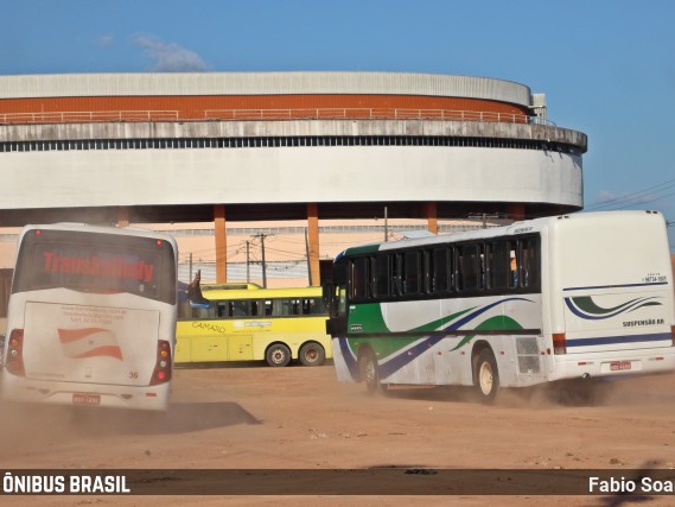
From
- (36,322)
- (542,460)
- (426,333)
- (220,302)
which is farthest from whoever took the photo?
(220,302)

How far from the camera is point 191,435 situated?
20.0 metres

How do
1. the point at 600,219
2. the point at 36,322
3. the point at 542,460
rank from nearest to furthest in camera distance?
the point at 542,460 → the point at 36,322 → the point at 600,219

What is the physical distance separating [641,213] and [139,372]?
10.1m

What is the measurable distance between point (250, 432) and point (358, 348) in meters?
11.9

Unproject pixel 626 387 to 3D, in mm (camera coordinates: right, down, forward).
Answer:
(6500, 3011, 29445)

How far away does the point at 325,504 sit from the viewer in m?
12.0

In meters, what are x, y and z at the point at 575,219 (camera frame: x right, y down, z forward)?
(4.32, -0.62, 23.74)

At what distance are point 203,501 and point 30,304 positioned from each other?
8057 mm

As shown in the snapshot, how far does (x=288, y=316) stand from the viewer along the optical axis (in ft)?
174

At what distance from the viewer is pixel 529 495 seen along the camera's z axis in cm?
1231

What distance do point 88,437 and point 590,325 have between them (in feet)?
30.3

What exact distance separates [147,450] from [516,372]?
957 centimetres

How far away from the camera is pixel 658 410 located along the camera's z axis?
22.9 metres

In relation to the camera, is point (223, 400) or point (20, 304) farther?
point (223, 400)

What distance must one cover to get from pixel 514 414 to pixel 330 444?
5.97 metres

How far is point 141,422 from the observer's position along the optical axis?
72.0ft

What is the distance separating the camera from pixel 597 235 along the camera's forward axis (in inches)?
939

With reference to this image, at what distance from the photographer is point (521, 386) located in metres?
24.6

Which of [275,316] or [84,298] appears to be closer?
[84,298]

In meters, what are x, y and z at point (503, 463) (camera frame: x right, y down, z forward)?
(1.91, 2.41, 15.04)

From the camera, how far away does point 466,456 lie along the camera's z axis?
1592 centimetres
